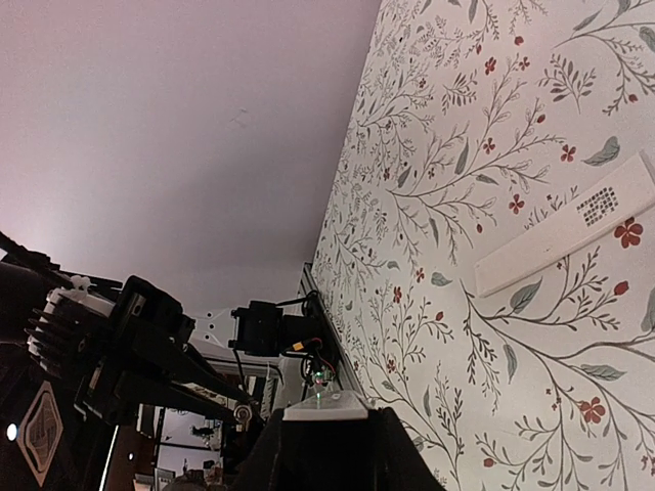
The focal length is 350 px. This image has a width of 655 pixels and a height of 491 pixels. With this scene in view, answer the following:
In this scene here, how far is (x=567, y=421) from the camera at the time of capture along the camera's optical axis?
0.15 meters

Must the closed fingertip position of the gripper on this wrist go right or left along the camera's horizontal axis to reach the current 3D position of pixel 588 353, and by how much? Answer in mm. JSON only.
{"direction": "right", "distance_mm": 140}

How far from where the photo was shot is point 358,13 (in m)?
0.61

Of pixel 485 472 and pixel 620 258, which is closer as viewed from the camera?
pixel 620 258

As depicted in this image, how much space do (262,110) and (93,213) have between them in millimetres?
419

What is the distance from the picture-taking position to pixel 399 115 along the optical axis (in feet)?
1.41

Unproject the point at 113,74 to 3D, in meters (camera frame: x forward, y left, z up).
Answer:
(0.544, 0.427, 0.336)

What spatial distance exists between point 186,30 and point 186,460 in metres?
3.91

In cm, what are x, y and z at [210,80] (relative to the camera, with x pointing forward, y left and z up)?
(60.1, 23.0, 31.7)

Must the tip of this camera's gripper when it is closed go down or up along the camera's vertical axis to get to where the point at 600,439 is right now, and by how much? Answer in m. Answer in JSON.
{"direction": "down", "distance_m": 0.049}

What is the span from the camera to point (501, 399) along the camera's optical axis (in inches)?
7.93

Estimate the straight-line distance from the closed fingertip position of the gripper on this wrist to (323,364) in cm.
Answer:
44.0

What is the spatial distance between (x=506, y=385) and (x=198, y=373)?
0.20 meters

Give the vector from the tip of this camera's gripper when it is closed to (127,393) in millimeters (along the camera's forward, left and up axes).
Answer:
(79, 122, -37)

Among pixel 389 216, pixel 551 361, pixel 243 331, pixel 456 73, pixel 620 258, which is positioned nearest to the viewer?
pixel 620 258

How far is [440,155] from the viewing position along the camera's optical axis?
1.078 ft

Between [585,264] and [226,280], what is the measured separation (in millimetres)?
699

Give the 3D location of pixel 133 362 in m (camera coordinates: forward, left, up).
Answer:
(0.186, 0.122, -0.074)

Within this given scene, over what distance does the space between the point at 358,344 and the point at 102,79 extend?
2.218ft

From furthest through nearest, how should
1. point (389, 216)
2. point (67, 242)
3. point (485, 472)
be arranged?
point (67, 242), point (389, 216), point (485, 472)

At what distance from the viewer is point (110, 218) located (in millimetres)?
640

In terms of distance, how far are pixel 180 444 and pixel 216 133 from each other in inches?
154.81

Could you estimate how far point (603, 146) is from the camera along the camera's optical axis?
0.15m

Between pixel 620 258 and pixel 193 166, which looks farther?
pixel 193 166

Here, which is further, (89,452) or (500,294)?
(89,452)

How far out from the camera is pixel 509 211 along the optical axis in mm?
230

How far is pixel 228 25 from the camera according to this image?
570mm
